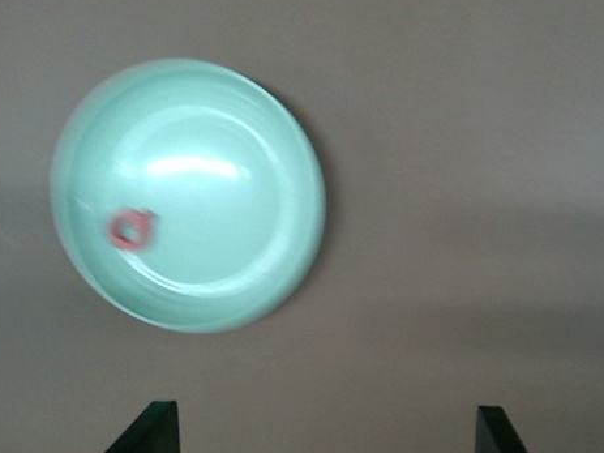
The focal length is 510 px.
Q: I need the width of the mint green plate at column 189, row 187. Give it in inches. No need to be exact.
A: Approximately 8in.
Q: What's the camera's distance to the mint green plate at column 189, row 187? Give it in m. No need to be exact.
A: The depth is 0.40m.
